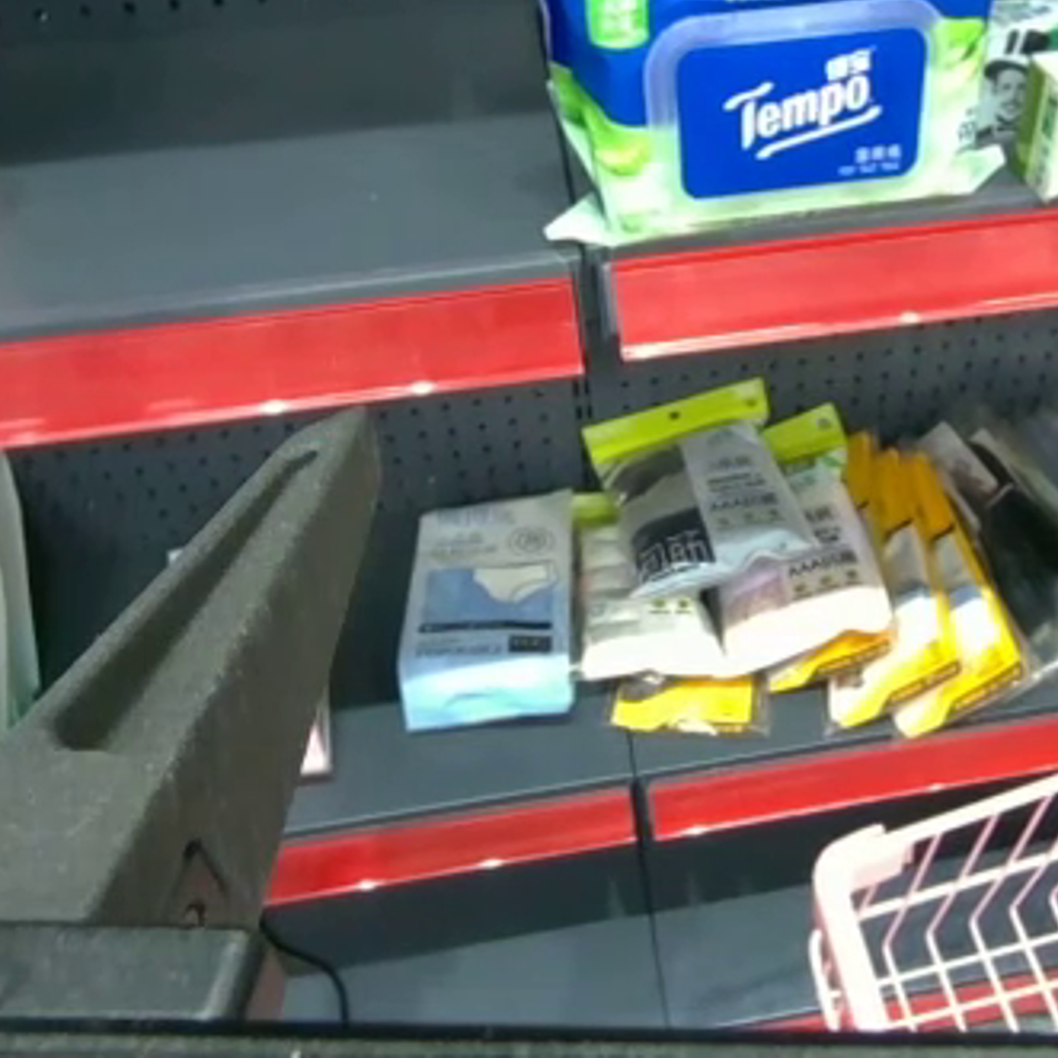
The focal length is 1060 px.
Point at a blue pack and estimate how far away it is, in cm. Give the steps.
Position in the image: (762, 87)
Endpoints: (553, 89), (981, 62)
Size in the image = √((981 - 553)² + (89 - 62)²) = 429 px
Actual size ≈ 16.6 cm
Distance from the camera = focal length × actual size / size in the image = 1060 × 16.6 / 429 = 41.0 cm
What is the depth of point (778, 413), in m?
0.907
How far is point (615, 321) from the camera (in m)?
0.427
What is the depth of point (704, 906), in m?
1.034
